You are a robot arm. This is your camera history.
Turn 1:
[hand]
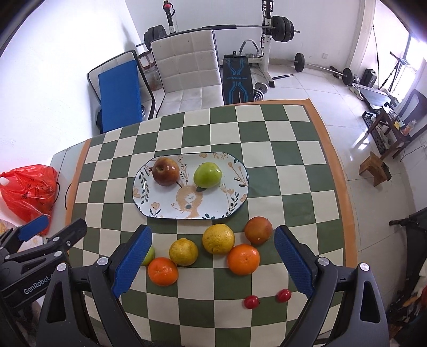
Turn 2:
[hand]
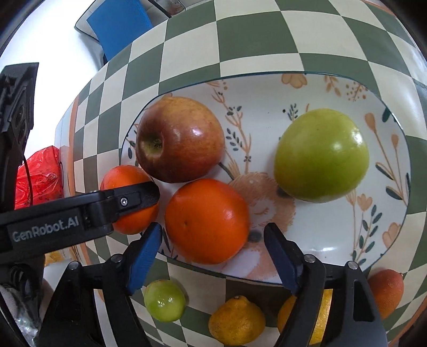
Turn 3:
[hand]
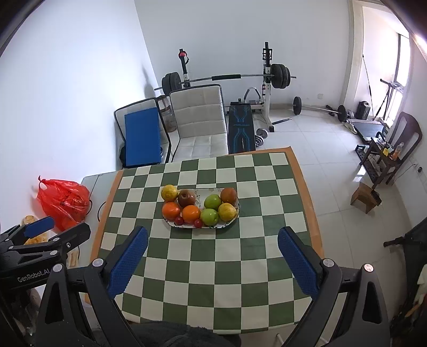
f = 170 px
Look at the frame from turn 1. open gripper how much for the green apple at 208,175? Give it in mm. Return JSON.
{"answer_mm": 61}
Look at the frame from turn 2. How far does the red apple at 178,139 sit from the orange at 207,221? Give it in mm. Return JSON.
{"answer_mm": 48}
